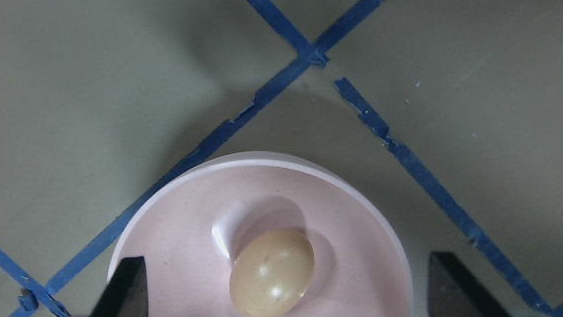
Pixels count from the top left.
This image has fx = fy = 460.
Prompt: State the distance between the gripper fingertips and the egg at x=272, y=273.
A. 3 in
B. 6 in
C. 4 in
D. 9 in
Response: A. 3 in

